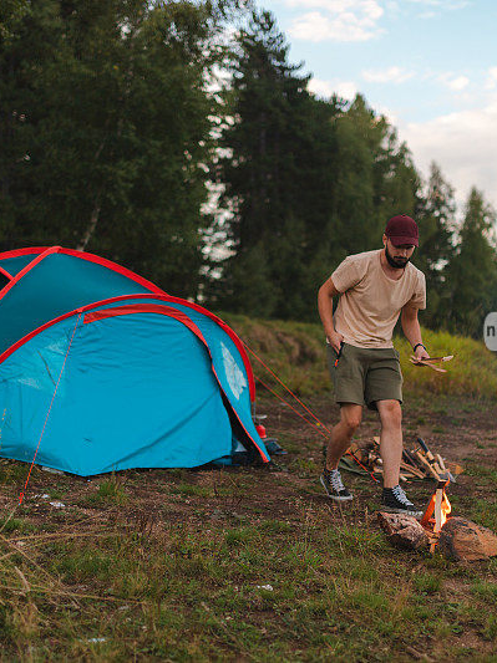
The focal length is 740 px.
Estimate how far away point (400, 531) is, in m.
4.562
